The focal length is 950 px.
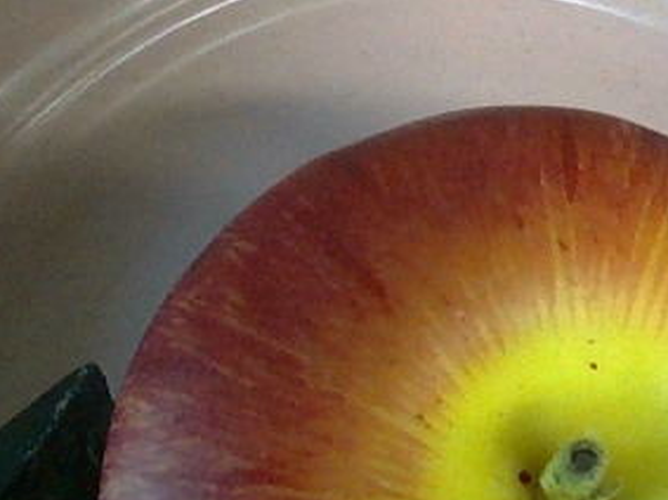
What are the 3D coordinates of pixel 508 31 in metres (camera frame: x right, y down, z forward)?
(0.028, -0.035, 0.149)

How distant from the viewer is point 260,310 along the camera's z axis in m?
0.073

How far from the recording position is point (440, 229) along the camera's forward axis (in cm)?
7.3

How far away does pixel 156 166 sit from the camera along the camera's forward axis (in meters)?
0.141

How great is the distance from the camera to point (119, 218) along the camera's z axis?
138mm

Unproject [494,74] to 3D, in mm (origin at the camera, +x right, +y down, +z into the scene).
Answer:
(26, -28, 148)

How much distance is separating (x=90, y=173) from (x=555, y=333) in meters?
0.087

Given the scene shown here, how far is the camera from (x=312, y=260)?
74 mm

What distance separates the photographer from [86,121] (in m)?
0.138

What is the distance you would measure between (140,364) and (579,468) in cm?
3.6

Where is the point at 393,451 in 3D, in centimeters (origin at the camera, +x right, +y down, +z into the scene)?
(0.4, 1.4, 6.7)

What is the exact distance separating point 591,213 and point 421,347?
0.70 inches

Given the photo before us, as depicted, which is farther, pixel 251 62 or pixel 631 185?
pixel 251 62

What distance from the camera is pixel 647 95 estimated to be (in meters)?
0.147

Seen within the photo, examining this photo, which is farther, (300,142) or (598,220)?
(300,142)

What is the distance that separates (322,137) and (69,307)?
0.145ft

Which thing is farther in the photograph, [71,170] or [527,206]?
[71,170]

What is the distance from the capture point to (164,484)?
70 millimetres

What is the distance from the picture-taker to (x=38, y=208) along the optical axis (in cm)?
13.6

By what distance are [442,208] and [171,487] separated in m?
0.029

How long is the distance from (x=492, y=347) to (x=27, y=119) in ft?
0.291
